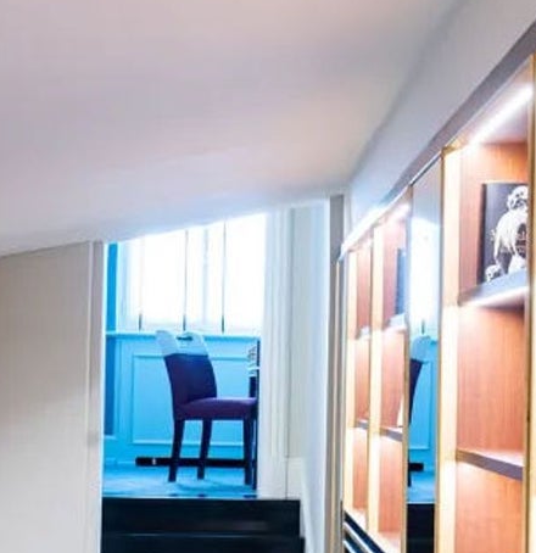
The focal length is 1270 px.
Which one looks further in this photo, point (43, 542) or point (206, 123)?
point (43, 542)

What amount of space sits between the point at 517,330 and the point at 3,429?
3.31 meters

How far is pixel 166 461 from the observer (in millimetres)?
9347

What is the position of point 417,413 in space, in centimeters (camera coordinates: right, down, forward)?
(36, 33, 309)

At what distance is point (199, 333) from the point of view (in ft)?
30.8

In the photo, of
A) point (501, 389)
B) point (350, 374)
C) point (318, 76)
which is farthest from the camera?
point (350, 374)

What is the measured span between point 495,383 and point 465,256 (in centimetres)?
28

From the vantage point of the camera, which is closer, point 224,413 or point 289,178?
point 289,178

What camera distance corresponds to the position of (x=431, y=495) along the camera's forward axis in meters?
2.79

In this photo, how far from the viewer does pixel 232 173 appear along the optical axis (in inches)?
171

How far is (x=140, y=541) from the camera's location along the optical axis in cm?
648

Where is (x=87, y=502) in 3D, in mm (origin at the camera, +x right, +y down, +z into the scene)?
(-794, 992, 5539)

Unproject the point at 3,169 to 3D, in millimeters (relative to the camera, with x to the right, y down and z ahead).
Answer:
(-694, -279, 3325)

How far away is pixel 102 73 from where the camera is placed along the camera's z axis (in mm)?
2531

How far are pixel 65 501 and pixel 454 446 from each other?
10.1ft

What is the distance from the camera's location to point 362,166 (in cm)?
491

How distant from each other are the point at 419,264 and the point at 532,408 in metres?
1.18

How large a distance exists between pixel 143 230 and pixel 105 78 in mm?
2988

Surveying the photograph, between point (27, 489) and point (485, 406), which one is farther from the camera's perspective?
point (27, 489)

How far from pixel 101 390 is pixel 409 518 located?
2.84m

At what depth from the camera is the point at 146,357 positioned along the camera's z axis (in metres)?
9.38

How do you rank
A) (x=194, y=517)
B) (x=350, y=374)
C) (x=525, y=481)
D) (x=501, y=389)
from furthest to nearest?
(x=194, y=517) > (x=350, y=374) > (x=501, y=389) > (x=525, y=481)

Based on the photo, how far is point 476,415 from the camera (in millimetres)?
2603
